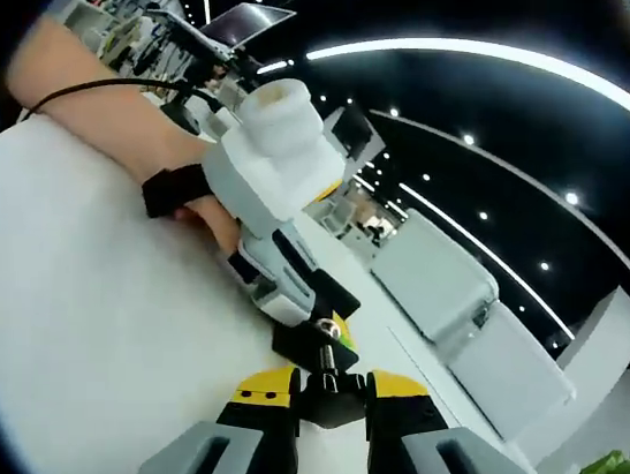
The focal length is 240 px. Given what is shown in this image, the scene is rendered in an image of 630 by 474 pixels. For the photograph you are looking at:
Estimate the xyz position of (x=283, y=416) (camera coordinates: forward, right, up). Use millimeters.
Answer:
(64, -12, -59)

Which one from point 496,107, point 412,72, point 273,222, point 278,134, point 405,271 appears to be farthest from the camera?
point 412,72

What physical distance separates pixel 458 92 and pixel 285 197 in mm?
3344

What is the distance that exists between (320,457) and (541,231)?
425.9 cm

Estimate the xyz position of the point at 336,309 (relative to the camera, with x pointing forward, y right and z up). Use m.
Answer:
(0.188, 0.017, -0.058)

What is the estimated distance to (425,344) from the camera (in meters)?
0.581

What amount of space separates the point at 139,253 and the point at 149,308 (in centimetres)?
4.0

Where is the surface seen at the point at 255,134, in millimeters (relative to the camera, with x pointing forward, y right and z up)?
(112, -31, 52)

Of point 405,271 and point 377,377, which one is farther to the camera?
point 405,271

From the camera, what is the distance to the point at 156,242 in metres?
0.136

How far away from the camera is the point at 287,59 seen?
425.6cm

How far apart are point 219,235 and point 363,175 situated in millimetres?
5349

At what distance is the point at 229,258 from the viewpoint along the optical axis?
0.150m

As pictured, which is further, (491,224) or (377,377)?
(491,224)

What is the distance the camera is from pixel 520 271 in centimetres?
360.2

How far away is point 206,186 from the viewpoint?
131 mm

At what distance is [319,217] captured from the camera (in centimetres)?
365.1

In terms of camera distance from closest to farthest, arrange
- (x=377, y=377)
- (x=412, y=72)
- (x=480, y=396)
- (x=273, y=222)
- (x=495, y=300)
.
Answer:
1. (x=377, y=377)
2. (x=273, y=222)
3. (x=480, y=396)
4. (x=495, y=300)
5. (x=412, y=72)

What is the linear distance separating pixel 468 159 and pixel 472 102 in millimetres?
1296

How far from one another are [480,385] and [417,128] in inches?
172.61

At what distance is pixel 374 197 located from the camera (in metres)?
5.159

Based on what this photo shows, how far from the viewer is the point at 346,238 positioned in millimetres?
3386

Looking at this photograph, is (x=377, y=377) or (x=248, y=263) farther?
(x=248, y=263)
